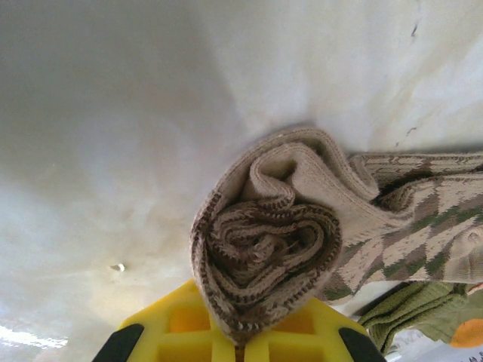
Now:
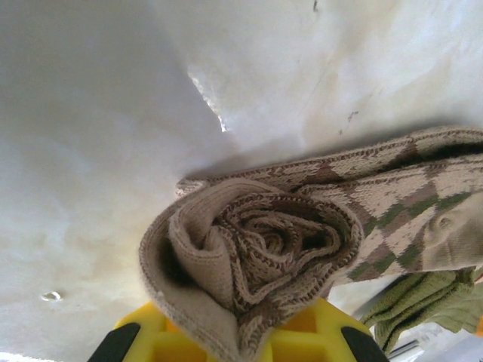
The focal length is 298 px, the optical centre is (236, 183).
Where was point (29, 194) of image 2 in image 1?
[135, 169]
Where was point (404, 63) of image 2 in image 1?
[465, 89]
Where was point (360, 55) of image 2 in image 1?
[434, 78]
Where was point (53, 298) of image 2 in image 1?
[118, 270]
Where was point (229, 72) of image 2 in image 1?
[330, 79]
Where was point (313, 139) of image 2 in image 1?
[374, 147]
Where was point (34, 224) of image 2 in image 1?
[128, 198]
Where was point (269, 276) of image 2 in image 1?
moved
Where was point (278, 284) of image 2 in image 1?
moved
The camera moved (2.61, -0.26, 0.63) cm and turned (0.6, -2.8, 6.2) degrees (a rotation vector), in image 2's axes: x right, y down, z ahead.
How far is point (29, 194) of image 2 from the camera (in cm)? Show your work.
In image 1: (135, 169)
Lens distortion: small
Without the rotation = (135, 169) rotated by (-0.6, 2.8, -6.2) degrees = (150, 182)
Disparity in x = 150 - 29 = 121 px
Pixels from centre = 150 - 236 = -86 px
Depth = (focal length × move right - pixels from centre × move ahead) / disparity = (298 × 2.61 - (-86) × 0.63) / 121 = (777.78 - (-54.18)) / 121 = 831.96 / 121 = 6.9 cm
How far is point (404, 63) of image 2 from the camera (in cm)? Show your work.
In image 1: (465, 89)
Lens distortion: small
Without the rotation = (465, 89) rotated by (-0.6, 2.8, -6.2) degrees = (476, 63)
Disparity in x = 476 - 404 = 72 px
Pixels from centre = 476 - 236 = 240 px
Depth = (focal length × move right - pixels from centre × move ahead) / disparity = (298 × 2.61 - 240 × 0.63) / 72 = (777.78 - 151.2) / 72 = 626.58 / 72 = 8.7 cm
